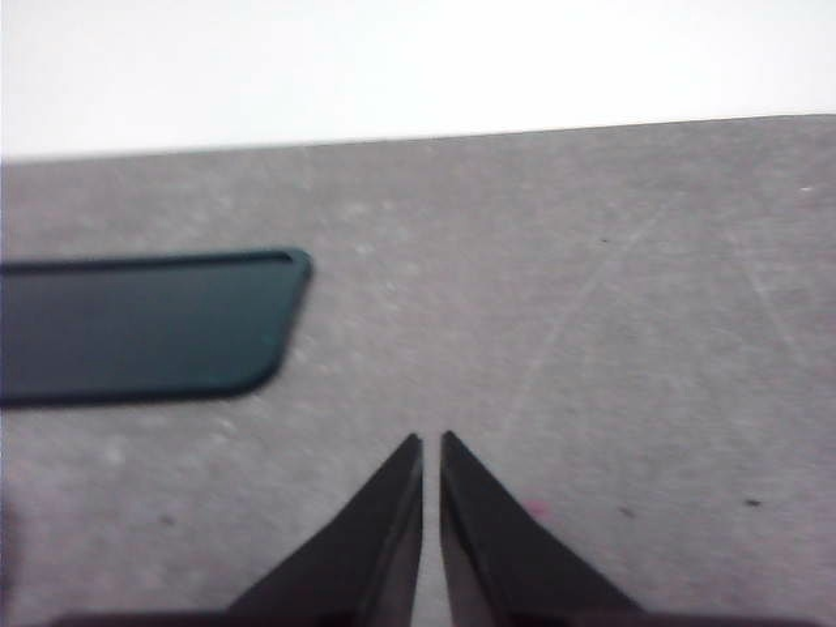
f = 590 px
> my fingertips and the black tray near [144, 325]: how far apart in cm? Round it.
32 centimetres
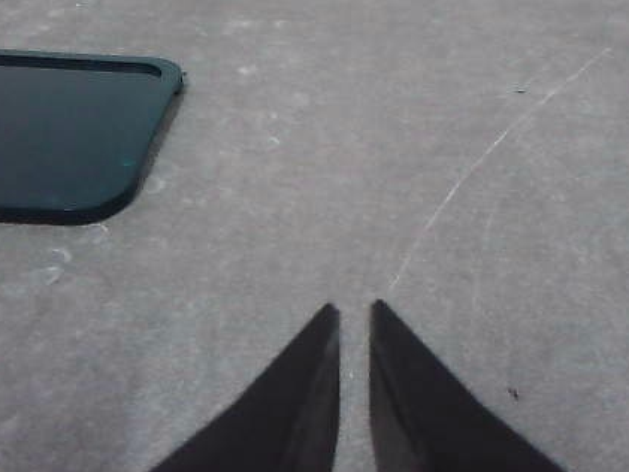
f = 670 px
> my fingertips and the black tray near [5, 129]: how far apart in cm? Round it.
31 centimetres
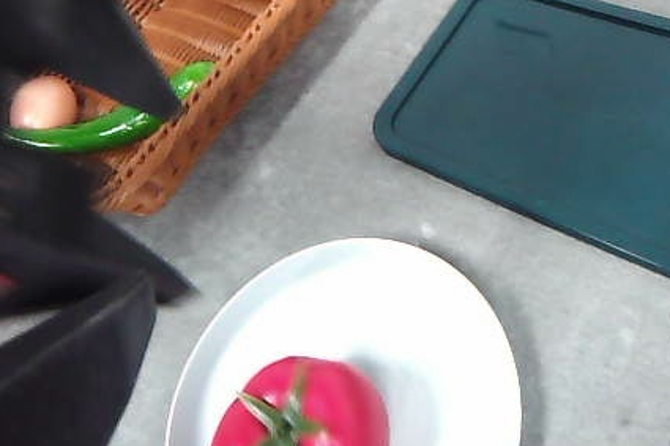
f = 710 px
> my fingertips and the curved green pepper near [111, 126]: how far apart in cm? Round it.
41 centimetres
